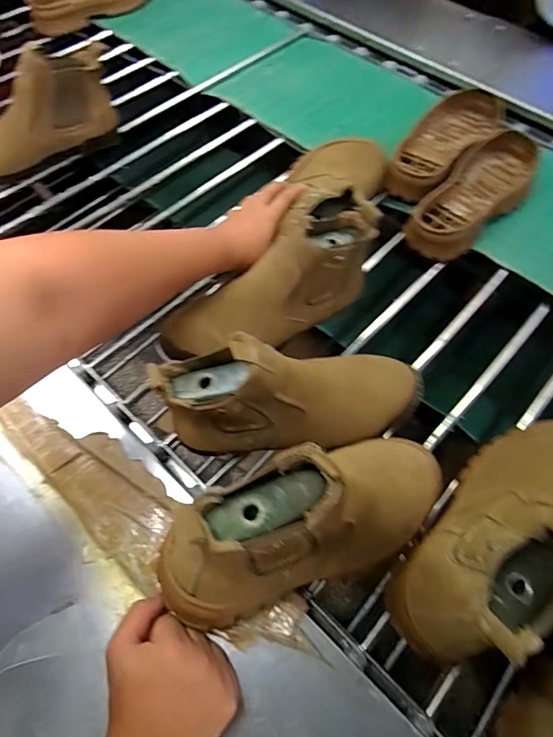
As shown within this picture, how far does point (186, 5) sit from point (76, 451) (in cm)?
107.9

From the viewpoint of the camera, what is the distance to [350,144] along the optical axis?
640 millimetres

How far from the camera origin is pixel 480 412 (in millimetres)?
824

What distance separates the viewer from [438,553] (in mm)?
369

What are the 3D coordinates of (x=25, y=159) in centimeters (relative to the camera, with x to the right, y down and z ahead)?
(-38.4, -32.0, 66.4)

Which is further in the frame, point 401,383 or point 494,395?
point 494,395

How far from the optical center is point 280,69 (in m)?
0.89

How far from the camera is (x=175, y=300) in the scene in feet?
1.91

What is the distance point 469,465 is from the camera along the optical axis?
1.506ft

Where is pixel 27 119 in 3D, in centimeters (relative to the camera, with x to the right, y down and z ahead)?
(-36.5, -36.5, 63.5)

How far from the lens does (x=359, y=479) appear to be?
0.37 metres

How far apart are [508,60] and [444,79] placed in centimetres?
17.4

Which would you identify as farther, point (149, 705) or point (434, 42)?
point (434, 42)

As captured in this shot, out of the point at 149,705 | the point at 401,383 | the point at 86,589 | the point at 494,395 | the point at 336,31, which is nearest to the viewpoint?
the point at 149,705

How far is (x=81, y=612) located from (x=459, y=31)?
125.1 cm

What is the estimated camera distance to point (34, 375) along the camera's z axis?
0.31 meters

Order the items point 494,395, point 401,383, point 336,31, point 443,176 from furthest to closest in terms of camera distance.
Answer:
1. point 336,31
2. point 494,395
3. point 443,176
4. point 401,383

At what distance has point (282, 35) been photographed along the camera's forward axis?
945mm

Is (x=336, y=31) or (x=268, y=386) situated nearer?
(x=268, y=386)

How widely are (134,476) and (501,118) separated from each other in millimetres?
854

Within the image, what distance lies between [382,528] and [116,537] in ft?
0.79

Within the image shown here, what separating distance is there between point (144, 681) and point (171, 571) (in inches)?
2.79

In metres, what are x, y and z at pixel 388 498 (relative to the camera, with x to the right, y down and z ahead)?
(0.099, 0.115, 0.378)
